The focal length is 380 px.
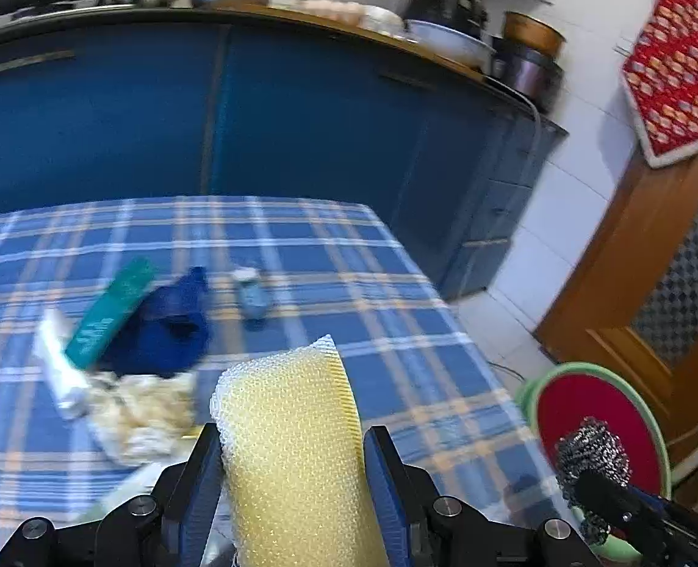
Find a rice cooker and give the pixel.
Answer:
(444,7)

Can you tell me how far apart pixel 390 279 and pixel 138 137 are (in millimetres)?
401

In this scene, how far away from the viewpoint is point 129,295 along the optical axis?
0.182 meters

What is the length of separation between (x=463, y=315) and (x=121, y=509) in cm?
142.2

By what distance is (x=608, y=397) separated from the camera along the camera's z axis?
0.401 meters

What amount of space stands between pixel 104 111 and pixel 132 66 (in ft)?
0.240

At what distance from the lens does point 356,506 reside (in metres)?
0.097

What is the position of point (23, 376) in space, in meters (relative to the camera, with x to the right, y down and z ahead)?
(-0.218, 0.055, 0.178)

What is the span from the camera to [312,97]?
0.588 meters

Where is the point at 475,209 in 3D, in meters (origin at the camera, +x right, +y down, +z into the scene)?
(0.403, -0.240, 1.138)

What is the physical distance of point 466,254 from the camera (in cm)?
127.4

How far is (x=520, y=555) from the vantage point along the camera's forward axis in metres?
0.060

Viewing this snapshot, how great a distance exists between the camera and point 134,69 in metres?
0.387

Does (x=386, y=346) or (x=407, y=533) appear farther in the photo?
(x=386, y=346)

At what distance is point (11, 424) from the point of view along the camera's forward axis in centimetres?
15.0

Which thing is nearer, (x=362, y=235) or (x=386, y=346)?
(x=386, y=346)

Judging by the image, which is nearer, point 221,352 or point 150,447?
point 150,447

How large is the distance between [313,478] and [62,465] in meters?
0.163
